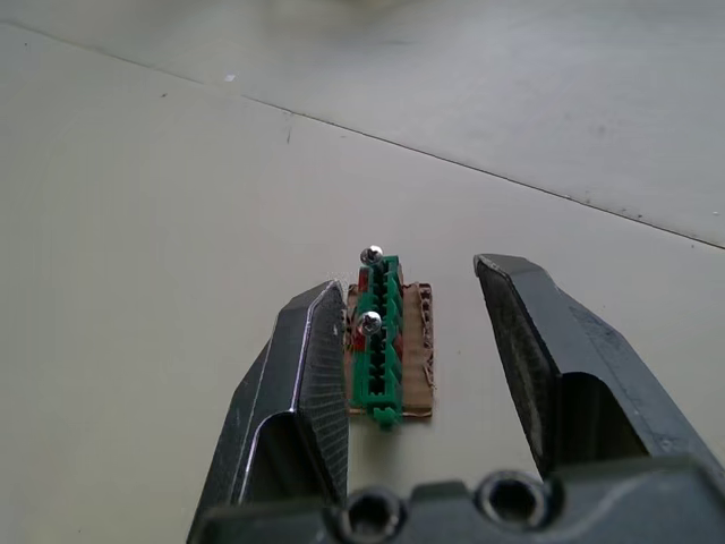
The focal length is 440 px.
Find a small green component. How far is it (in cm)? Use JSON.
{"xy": [376, 351], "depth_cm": 12.1}
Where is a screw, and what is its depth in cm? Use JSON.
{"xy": [370, 255], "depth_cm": 12.4}
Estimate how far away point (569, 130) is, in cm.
16.9
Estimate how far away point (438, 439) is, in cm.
11.7
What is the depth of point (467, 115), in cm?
18.2
